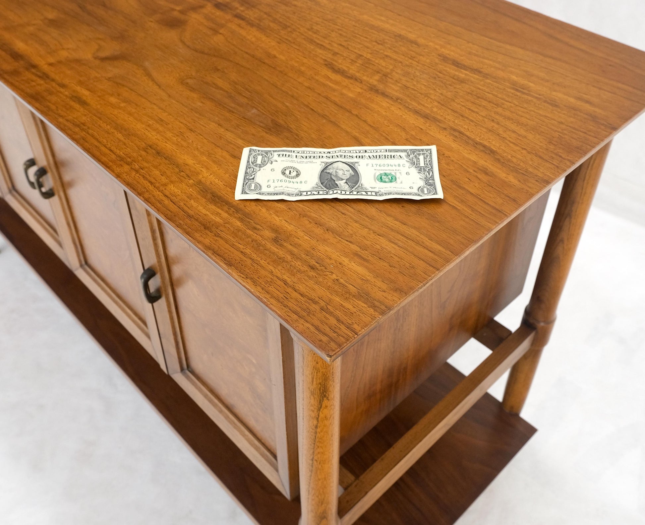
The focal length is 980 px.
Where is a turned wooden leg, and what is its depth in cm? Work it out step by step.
Pixel: (555, 272)
Edge pixels: (510, 411), (609, 142)
Size in the image = sqrt((609 - 510)**2 + (411 - 142)**2) = 287 px
True size ~ 28.7 cm
Depth = focal length * true size / size in the image = 980 * 28.7 / 287 = 98.0 cm
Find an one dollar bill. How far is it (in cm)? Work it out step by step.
Pixel: (340, 173)
Edge pixels: (237, 175), (439, 173)
Size in the image = sqrt((439 - 237)**2 + (175 - 173)**2) = 202 px
True size ~ 15.6 cm
Depth = focal length * true size / size in the image = 980 * 15.6 / 202 = 75.7 cm
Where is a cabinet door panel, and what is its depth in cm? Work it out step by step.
Pixel: (223, 351)
Edge pixels: (135, 204), (295, 493)
Size in the image = sqrt((295 - 135)**2 + (493 - 204)**2) = 330 px
True size ~ 28.9 cm
Depth = focal length * true size / size in the image = 980 * 28.9 / 330 = 85.8 cm
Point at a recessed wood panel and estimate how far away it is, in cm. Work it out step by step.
Pixel: (433, 325)
Edge pixels: (340, 418), (546, 203)
Size in the image = sqrt((546 - 340)**2 + (418 - 203)**2) = 298 px
True size ~ 27.4 cm
Depth = focal length * true size / size in the image = 980 * 27.4 / 298 = 90.1 cm
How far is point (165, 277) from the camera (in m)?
0.876
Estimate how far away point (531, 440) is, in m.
1.144
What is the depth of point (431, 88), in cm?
86.8
